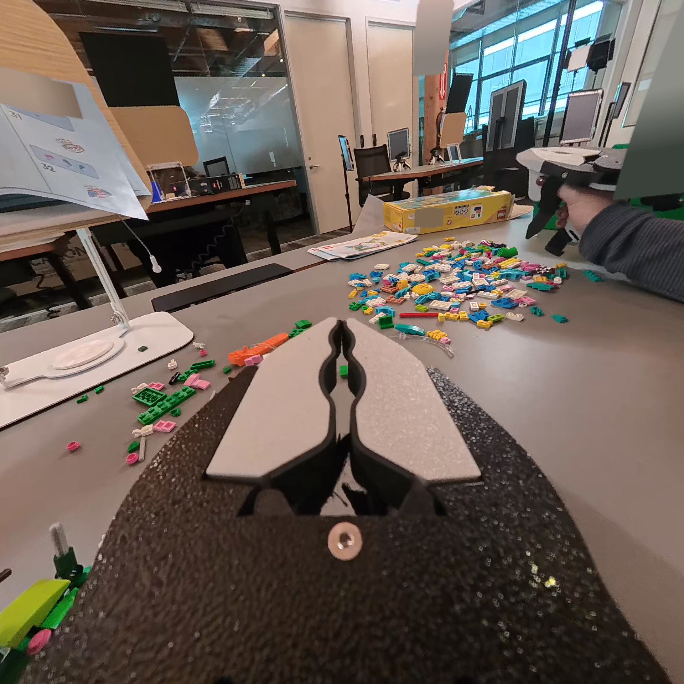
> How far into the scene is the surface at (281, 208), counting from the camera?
406.7 cm
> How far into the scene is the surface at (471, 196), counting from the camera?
70.6 cm
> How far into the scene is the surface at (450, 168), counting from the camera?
238.4 cm
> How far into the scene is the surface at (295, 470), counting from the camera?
6.6 cm
